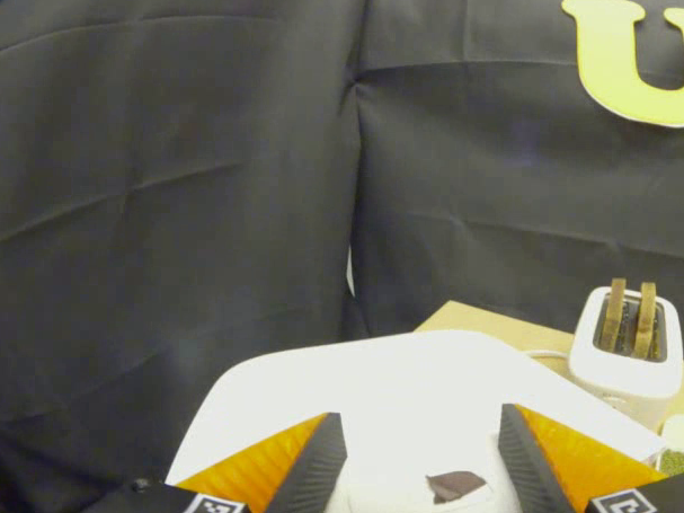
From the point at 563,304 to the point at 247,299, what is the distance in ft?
2.259

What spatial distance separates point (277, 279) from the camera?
2.604ft

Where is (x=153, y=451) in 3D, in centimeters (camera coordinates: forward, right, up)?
(65.2, -48.0, -50.3)

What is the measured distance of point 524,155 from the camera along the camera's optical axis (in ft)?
2.021

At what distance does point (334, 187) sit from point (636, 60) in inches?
28.33

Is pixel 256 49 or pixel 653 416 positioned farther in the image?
pixel 256 49

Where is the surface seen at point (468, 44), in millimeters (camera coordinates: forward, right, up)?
(602, 237, 514)

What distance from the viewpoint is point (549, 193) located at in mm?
608

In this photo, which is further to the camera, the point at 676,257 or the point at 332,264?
the point at 332,264

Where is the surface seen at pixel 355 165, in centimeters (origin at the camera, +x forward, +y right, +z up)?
(84.9, 2.7, 25.1)

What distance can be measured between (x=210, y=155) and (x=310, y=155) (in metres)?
0.226

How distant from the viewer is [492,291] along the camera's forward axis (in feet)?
2.515

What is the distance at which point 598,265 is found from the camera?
58.1 cm

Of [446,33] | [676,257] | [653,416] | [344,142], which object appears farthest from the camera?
[344,142]

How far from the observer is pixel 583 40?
444 millimetres

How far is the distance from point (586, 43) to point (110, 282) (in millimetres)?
1020

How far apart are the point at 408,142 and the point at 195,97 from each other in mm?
483

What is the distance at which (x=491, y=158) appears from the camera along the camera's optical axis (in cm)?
66.5

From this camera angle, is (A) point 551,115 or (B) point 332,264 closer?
(A) point 551,115

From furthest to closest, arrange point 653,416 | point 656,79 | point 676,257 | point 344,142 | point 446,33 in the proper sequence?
point 344,142 → point 446,33 → point 676,257 → point 656,79 → point 653,416

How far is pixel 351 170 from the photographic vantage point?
0.833 metres

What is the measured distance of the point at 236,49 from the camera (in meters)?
0.612

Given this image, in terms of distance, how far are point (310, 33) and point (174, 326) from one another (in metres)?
0.776
